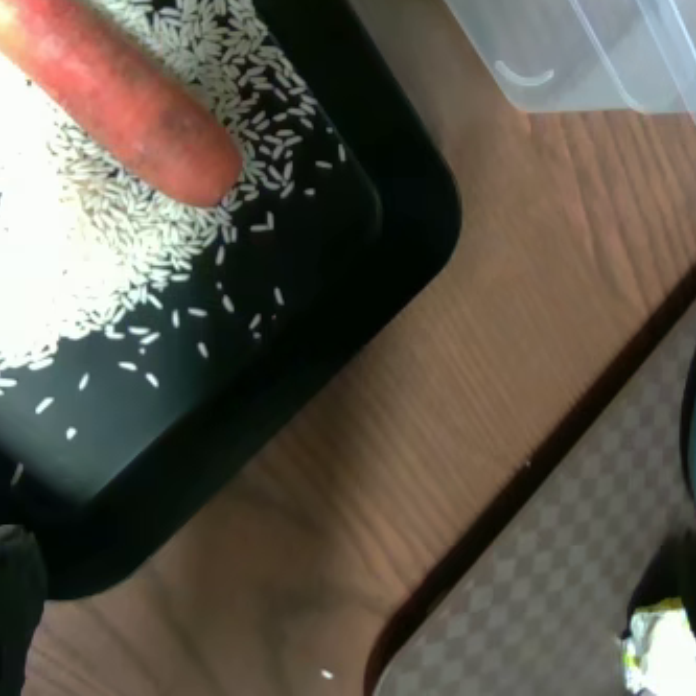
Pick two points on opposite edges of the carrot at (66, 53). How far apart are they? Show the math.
Real span ≈ 2.7 cm
Edges: (39, 84), (102, 14)
Span in pixels = √((102 - 39)² + (84 - 14)²) = 94 px
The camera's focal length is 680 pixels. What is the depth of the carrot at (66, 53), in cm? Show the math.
Distance from the camera = focal length × real span / span in pixels = 680 × 2.7 / 94 = 19.5 cm
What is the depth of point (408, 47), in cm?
26.2
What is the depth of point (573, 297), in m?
0.329
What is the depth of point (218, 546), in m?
0.264
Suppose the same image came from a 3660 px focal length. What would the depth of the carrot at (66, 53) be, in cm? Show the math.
Distance from the camera = focal length × real span / span in pixels = 3660 × 2.7 / 94 = 105.1 cm
